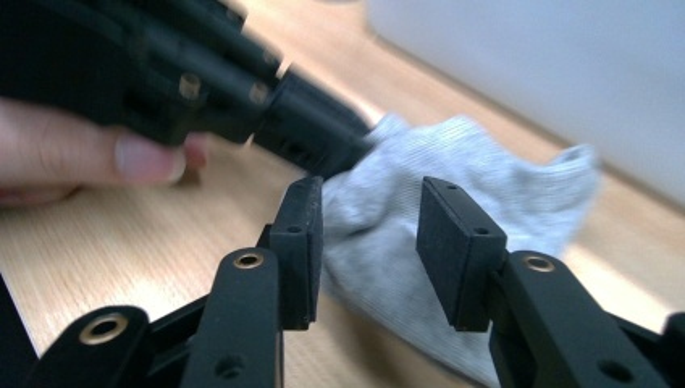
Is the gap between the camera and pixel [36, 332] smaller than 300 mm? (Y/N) Y.
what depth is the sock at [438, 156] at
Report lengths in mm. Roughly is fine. About 103 mm.
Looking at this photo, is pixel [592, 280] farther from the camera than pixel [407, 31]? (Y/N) N.
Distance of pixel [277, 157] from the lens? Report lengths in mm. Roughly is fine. About 125 mm.
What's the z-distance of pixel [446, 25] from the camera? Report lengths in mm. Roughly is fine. About 170 mm.
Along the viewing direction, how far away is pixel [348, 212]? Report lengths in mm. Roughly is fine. About 98 mm.
